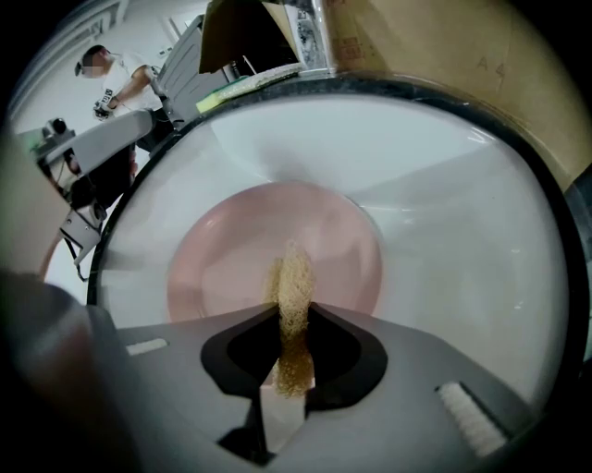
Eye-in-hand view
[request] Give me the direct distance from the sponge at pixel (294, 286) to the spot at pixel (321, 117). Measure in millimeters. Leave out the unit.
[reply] 167
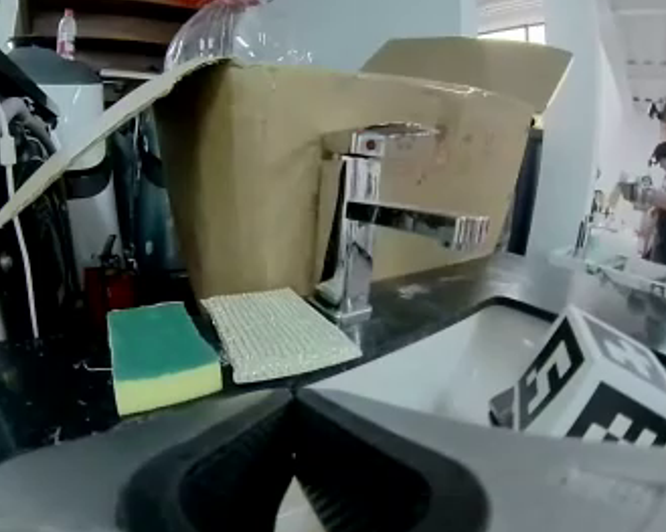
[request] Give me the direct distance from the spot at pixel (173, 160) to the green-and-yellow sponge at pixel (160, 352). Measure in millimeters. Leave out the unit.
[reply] 300
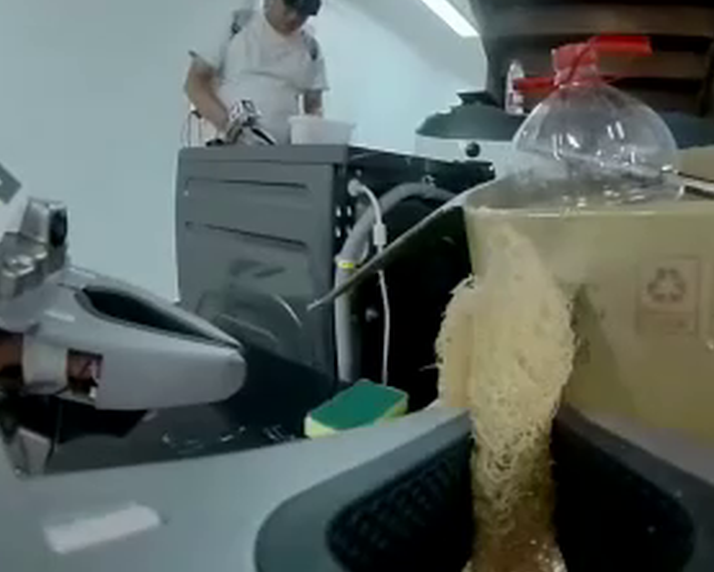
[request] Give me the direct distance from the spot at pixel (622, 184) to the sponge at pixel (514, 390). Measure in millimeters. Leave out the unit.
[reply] 399
